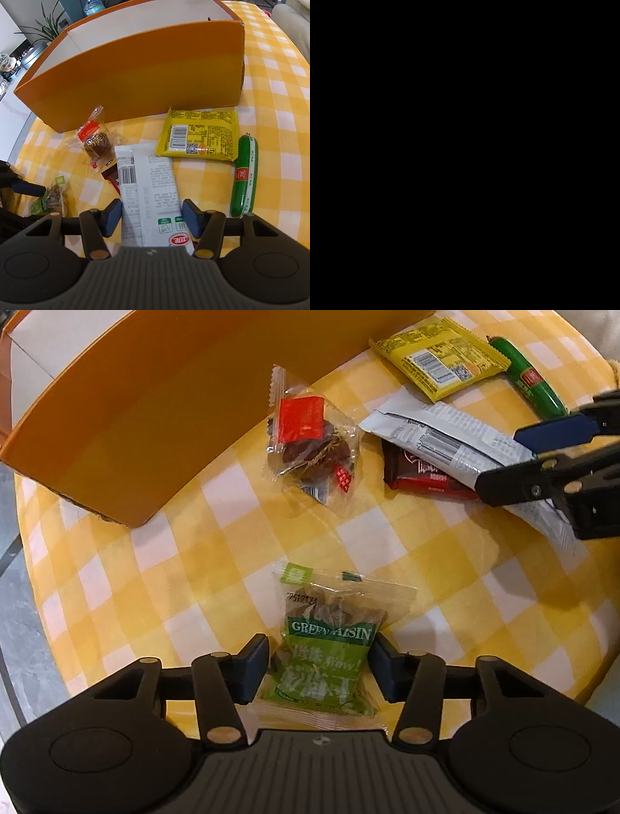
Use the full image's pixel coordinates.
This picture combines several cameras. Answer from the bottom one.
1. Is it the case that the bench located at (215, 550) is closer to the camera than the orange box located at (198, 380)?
Nope.
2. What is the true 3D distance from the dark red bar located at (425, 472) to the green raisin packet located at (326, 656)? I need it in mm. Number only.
107
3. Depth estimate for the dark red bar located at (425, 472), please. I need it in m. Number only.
0.162
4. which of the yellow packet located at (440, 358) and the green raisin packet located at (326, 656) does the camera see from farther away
yellow packet
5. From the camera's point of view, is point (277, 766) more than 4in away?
Nope.
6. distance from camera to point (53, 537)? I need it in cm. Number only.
19.6
